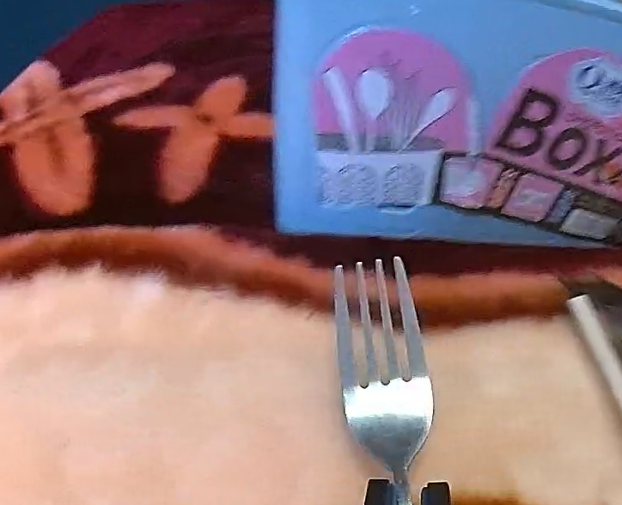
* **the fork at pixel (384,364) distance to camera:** 15 centimetres
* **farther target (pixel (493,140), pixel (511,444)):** Pixel (493,140)
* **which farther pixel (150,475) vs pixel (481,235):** Pixel (481,235)
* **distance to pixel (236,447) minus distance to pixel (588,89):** -2 centimetres
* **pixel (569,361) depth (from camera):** 16 centimetres
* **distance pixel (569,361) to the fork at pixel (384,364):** 6 centimetres
